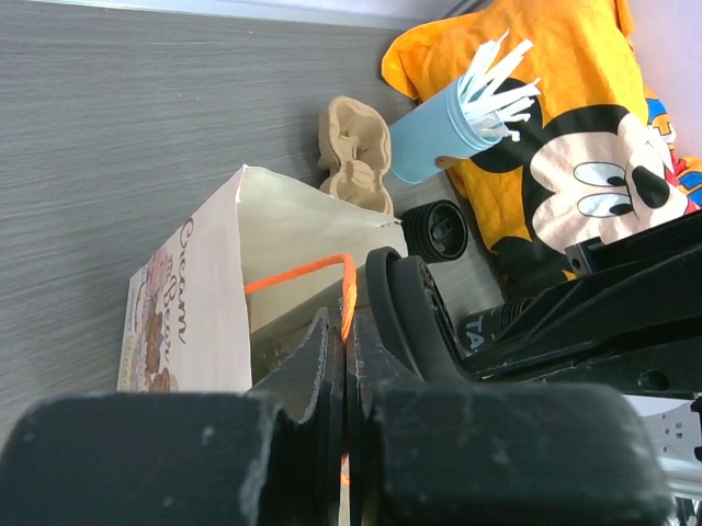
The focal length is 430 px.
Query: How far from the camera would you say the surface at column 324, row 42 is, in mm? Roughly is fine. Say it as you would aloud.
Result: Six hundred sixty-eight millimetres
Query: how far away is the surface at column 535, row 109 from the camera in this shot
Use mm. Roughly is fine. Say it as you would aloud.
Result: Six hundred fifty-three millimetres
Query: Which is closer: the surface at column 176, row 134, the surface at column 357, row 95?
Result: The surface at column 176, row 134
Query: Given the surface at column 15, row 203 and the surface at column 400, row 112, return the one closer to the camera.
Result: The surface at column 15, row 203
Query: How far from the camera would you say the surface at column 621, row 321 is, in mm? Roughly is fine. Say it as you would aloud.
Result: One hundred sixty-one millimetres
